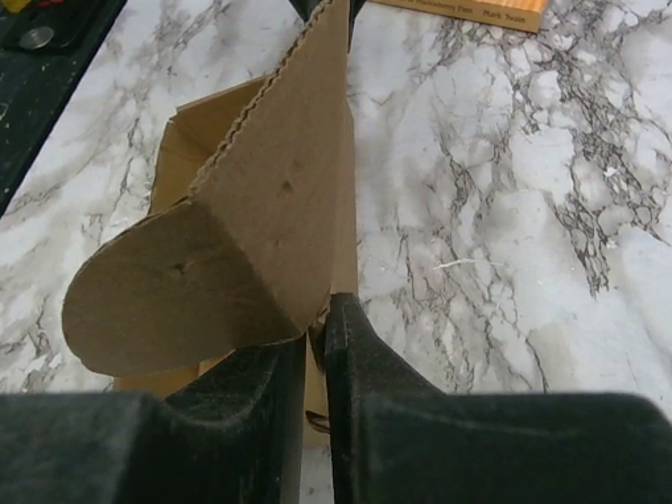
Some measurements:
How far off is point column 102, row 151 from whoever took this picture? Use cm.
approx. 37.6cm
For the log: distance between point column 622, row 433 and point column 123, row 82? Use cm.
approx. 45.3cm
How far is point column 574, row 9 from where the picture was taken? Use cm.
approx. 41.0cm
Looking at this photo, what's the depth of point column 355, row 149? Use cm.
approx. 35.1cm
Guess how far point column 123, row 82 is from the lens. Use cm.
approx. 41.7cm
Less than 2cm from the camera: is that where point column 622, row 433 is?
no
